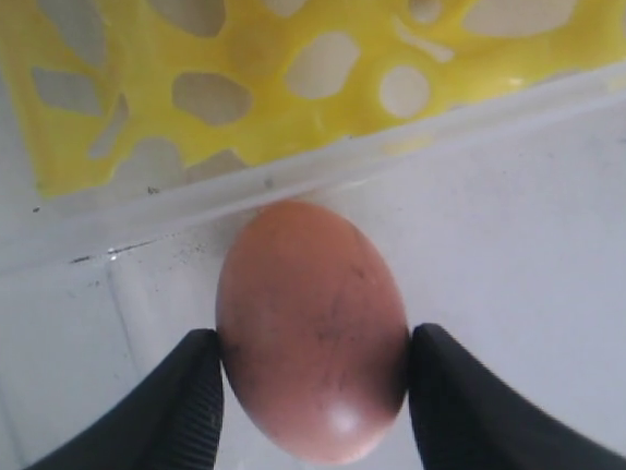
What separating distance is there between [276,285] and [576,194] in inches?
3.77

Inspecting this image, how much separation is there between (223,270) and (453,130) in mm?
74

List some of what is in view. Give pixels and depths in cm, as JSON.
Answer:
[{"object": "brown egg", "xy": [314, 349], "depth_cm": 10.7}]

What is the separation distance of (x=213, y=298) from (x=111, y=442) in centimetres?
7.4

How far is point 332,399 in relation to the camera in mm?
107

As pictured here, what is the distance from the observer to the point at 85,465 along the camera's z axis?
7.0 cm

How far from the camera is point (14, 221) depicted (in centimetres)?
14.3

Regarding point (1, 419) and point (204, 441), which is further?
point (1, 419)

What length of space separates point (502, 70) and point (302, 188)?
0.190ft

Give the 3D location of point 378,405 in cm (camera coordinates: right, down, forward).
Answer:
(1.3, 3.4, 11.0)

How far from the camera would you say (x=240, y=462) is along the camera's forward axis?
0.500 ft

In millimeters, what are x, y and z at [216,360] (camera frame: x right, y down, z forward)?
(-20, 26, 112)

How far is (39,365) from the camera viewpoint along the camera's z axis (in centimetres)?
14.7

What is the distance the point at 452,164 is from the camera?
150mm

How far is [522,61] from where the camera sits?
12.3cm

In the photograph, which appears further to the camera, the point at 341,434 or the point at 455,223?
the point at 455,223

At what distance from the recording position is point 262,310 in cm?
11.0
